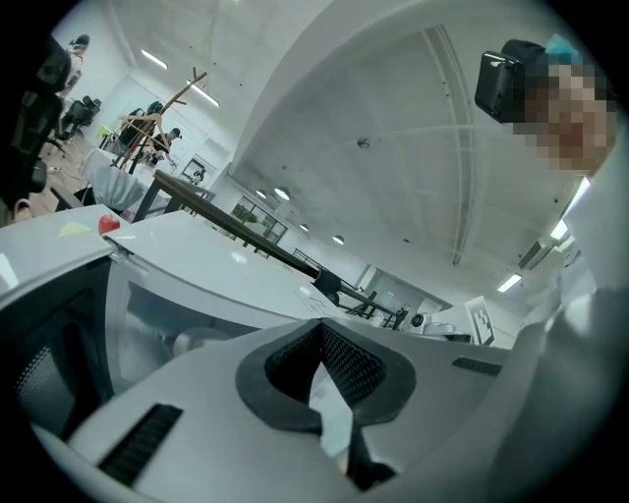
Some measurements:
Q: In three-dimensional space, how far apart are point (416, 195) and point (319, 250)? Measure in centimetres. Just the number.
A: 328.4
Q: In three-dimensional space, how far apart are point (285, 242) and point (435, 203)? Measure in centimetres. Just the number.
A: 425.2
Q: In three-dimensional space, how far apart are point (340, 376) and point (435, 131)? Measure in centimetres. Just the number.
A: 230.0
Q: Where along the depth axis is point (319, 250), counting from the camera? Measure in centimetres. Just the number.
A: 490.9
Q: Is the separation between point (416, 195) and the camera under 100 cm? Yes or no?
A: no
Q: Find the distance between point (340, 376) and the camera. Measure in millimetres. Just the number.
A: 80
